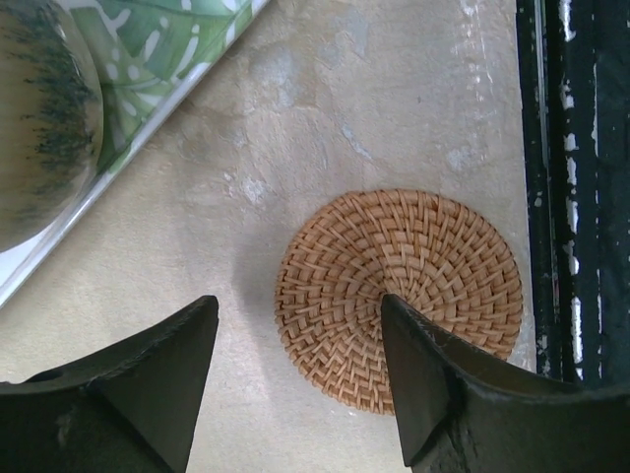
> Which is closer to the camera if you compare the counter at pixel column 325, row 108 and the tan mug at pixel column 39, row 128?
The tan mug.
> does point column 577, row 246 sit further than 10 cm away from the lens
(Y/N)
Y.
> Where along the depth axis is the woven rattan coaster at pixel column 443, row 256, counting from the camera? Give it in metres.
Around 0.15 m.
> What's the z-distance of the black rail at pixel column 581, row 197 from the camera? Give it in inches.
Around 5 in.
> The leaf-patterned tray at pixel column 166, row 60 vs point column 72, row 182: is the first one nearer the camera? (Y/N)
N.
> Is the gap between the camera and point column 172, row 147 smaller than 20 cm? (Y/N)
Y.
